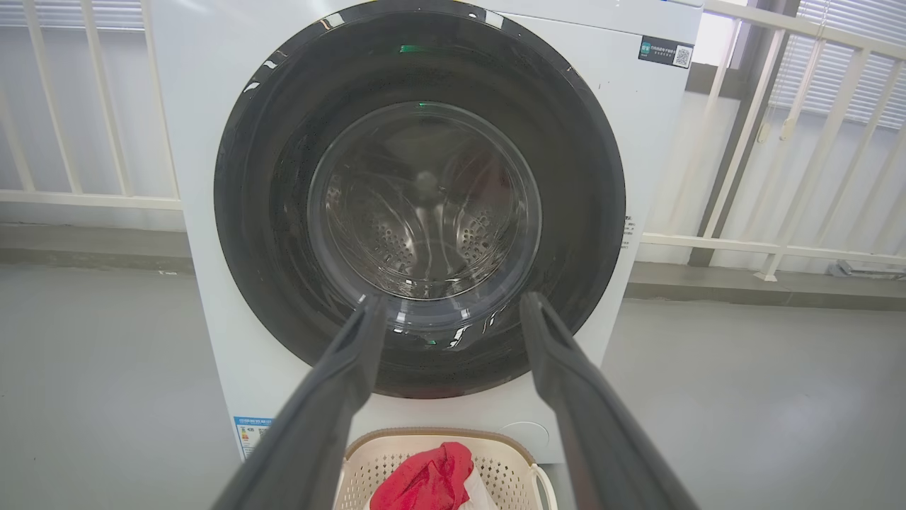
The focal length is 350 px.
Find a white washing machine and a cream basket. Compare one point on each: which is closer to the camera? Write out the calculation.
White washing machine: pixel (420, 140), depth ≈ 42.9 cm
Cream basket: pixel (511, 473), depth ≈ 52.0 cm
Comparison: 42.9 < 52.0
Closer to the camera: white washing machine
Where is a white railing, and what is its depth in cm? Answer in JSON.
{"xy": [784, 25], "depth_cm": 104.6}
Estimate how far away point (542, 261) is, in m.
0.451
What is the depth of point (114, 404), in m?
0.723
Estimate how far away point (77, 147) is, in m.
1.161
